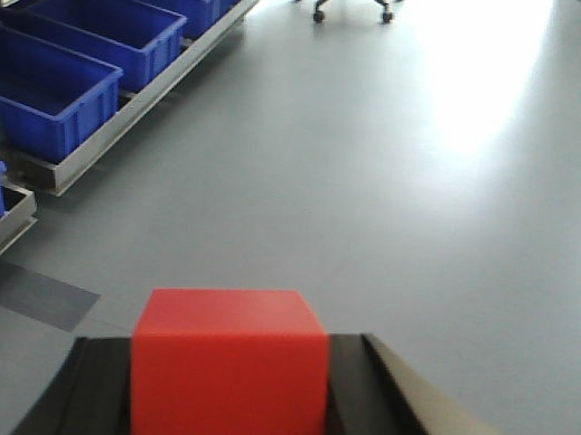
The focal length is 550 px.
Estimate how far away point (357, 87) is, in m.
2.374
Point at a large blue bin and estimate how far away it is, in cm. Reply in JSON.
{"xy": [100, 11], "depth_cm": 211.0}
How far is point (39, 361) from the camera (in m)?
1.316
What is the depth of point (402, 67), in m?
2.505
